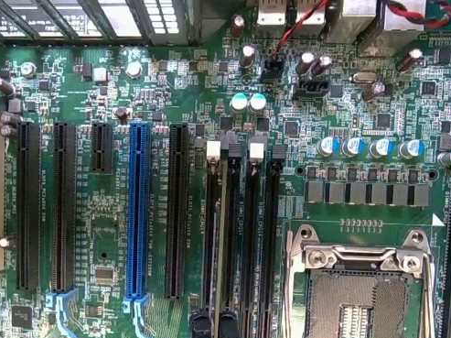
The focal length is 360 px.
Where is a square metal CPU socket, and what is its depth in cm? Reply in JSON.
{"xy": [355, 317], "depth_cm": 18.7}
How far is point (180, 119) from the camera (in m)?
0.190
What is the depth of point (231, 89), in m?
0.187
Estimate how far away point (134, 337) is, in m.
0.199
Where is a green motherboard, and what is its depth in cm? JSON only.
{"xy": [103, 266], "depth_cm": 19.8}
